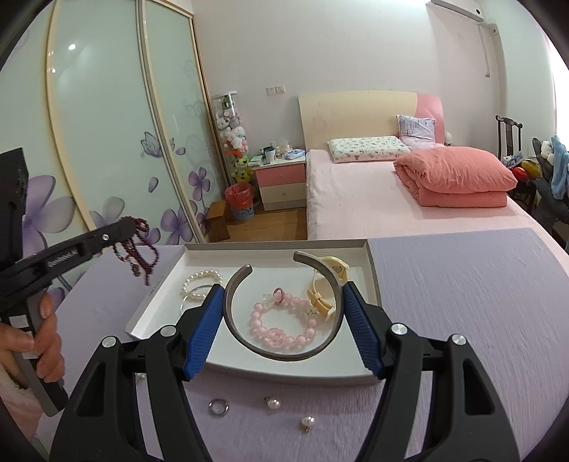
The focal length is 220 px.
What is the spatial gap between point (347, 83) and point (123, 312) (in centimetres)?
221.8

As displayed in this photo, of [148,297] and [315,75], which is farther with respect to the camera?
[315,75]

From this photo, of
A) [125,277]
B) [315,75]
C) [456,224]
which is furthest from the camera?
[315,75]

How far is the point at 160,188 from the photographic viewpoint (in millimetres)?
1272

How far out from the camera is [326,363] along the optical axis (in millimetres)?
200

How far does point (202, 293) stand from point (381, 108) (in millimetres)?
2110

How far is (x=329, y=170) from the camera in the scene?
1518mm

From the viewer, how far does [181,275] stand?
35.8 centimetres

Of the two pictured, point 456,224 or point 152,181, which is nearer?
point 456,224

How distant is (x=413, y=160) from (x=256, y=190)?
148.4 centimetres

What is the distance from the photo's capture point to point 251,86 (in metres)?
1.758

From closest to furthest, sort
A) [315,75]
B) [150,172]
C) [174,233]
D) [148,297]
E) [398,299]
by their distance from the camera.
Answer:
[398,299] < [148,297] < [150,172] < [174,233] < [315,75]

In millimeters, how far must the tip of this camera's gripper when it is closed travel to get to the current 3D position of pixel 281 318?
152

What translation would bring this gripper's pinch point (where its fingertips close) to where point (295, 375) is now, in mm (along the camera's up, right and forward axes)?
(-93, 9, 36)

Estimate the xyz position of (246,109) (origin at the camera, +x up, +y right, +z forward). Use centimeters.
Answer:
(118.4, -36.4, 188.8)

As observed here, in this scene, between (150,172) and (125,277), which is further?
(150,172)

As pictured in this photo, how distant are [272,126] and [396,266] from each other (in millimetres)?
2002

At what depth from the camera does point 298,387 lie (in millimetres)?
182

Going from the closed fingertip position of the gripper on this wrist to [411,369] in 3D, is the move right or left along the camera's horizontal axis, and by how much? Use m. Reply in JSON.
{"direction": "right", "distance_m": 0.038}

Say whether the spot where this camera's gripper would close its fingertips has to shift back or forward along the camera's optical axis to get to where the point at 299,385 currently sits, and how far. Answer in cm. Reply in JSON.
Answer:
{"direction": "forward", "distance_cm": 5.4}

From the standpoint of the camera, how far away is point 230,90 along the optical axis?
5.863 ft

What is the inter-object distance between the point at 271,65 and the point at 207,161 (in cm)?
111.3

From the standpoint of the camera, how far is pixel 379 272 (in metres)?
0.298

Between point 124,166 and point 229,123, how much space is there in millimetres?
1121

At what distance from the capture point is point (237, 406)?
170 millimetres

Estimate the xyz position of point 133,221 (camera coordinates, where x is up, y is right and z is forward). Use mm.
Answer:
(9, -144, 174)

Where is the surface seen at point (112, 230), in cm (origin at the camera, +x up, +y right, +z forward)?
(0.0, -14.9, 14.7)
